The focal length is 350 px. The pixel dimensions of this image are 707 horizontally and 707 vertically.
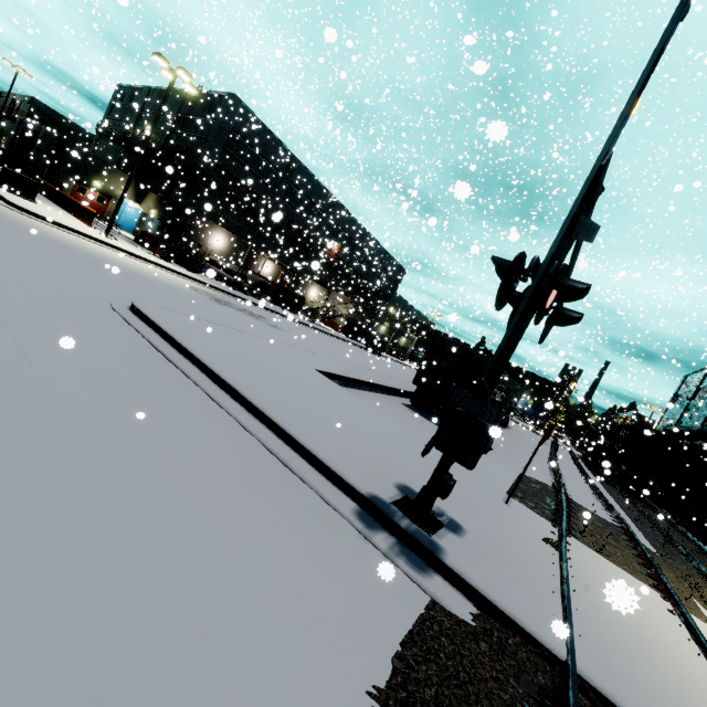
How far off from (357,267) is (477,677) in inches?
2099

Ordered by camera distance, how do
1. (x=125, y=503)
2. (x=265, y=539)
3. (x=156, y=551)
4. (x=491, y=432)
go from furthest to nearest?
(x=491, y=432) > (x=265, y=539) > (x=125, y=503) > (x=156, y=551)

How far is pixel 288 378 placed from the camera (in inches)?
366

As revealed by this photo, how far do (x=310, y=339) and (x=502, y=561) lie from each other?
65.8 ft

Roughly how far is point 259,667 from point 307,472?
2.85m

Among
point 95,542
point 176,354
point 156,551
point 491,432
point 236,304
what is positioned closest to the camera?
point 95,542

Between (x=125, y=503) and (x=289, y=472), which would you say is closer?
(x=125, y=503)

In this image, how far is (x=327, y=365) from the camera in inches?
583

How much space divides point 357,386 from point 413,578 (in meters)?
12.5

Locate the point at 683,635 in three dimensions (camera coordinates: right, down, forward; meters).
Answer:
(5.28, 4.52, 5.66)

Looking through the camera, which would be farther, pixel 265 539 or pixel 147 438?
pixel 147 438

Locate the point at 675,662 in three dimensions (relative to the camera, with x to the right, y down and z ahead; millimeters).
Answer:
(4263, 4087, 4680)

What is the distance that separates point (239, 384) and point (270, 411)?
1.01 metres

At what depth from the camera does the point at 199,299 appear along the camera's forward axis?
16.7 m

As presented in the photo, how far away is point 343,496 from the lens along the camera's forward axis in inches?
196

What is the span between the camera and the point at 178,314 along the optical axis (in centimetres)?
1023

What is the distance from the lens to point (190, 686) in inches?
81.6

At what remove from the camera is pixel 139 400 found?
4.97m

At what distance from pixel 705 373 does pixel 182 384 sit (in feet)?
166

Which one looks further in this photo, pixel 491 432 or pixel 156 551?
pixel 491 432

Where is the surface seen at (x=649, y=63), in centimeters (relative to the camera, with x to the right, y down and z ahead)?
(334, -327, 399)

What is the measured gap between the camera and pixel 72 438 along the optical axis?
3576mm

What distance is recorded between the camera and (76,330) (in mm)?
6234
